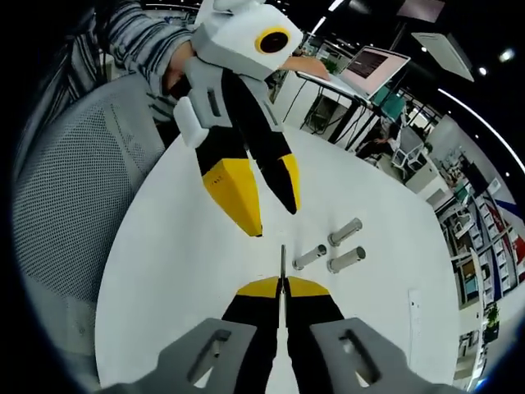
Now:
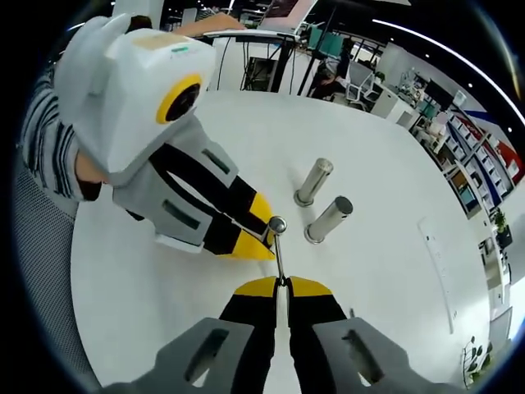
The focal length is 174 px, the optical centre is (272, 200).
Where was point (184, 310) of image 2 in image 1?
[232, 284]
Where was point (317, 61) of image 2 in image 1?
[376, 117]
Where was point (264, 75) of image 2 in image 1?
[325, 112]
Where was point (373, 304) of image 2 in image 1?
hidden
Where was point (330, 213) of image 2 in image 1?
[350, 255]
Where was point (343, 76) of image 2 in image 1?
[394, 138]
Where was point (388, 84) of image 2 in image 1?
[433, 157]
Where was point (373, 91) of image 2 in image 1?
[417, 161]
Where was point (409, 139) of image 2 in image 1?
[432, 218]
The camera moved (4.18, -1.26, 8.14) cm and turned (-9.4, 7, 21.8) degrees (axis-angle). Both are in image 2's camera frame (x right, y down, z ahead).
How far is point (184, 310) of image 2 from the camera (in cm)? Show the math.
Match in image 1: (232, 284)
Lens distortion: too large to triangulate
Depth by eye ≈ 11.8 cm
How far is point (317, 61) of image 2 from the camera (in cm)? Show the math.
Match in image 1: (376, 117)
Lens distortion: too large to triangulate
Depth by eye ≈ 137.4 cm
